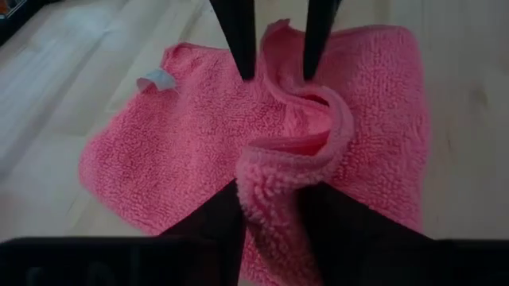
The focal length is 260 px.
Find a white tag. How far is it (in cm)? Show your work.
Position in the image: (155, 79)
Endpoints: (137, 83), (173, 77)
Span in pixels = sqrt((173 - 137)^2 + (83 - 77)^2) = 36 px
Real span: about 2.7 cm
Depth = focal length * real span / span in pixels = 260 * 2.7 / 36 = 19.5 cm
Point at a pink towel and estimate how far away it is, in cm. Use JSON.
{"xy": [199, 151], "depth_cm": 16.0}
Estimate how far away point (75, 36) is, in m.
0.346
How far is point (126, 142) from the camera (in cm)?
17.3
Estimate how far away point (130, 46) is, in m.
0.281
